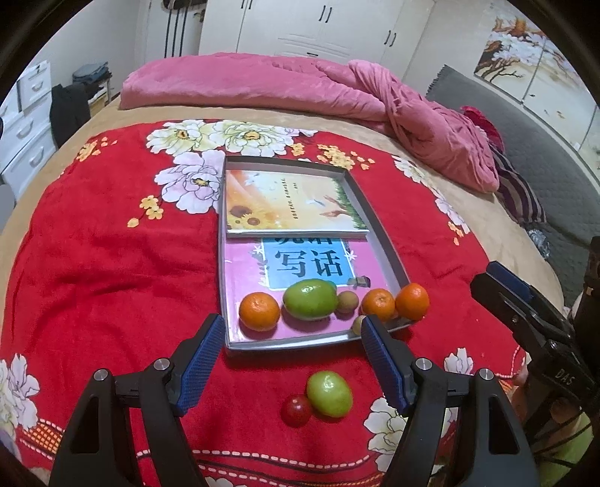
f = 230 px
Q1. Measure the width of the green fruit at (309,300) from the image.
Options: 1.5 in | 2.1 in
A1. 2.1 in

